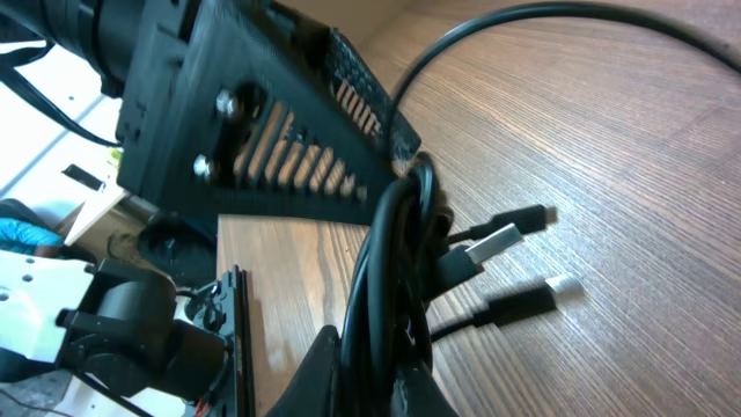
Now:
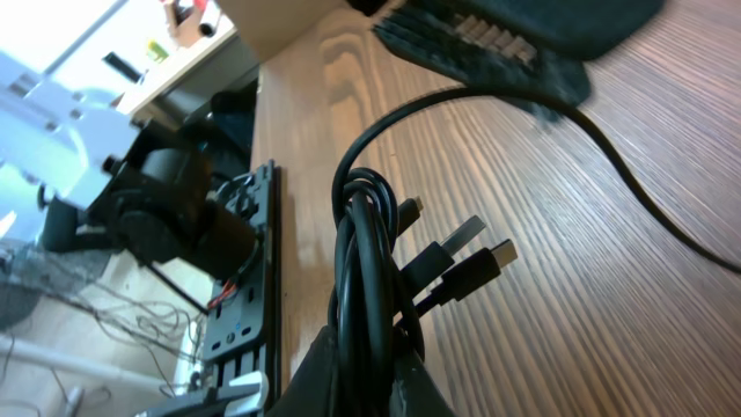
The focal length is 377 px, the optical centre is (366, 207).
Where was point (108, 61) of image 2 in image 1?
[67, 174]
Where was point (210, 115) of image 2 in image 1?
[175, 213]
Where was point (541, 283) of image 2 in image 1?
[485, 362]
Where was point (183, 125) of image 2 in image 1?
[148, 225]
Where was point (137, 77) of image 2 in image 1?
[98, 184]
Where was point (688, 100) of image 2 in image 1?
[574, 182]
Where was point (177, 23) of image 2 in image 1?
hidden
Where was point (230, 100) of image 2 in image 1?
hidden
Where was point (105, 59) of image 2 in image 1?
[65, 172]
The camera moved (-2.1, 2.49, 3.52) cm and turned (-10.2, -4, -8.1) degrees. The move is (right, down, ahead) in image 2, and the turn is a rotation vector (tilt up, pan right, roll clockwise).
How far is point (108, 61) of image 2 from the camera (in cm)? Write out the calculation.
Same point in image 1: (67, 174)
Lens distortion: small
With the camera's turn undone = (67, 174) rotated by (10.2, 4, 8.1) degrees = (109, 68)
Shift in y = 68 − 61 = 7 px, too small to triangulate
Estimated depth ≈ 205.8 cm
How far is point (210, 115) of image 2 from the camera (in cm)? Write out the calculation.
Same point in image 1: (175, 213)
Lens distortion: small
With the camera's turn undone = (175, 213) rotated by (10.2, 4, 8.1) degrees = (209, 121)
Shift in y = 121 − 115 = 6 px, too small to triangulate
Estimated depth ≈ 220.3 cm
